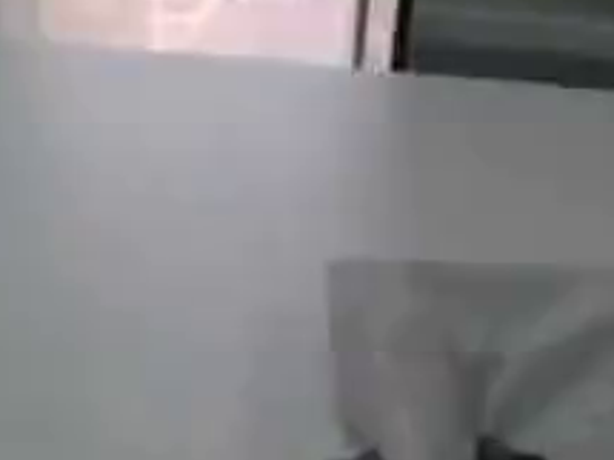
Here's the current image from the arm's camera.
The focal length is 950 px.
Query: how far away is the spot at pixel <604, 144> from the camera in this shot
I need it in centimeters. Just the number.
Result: 48.6
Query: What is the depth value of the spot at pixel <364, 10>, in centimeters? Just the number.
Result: 161.6
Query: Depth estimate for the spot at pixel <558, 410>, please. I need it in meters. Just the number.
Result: 0.253
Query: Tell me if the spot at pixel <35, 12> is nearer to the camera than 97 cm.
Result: No.
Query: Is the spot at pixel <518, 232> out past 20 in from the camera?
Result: No.
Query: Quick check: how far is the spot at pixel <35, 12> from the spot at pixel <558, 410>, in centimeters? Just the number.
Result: 164.6
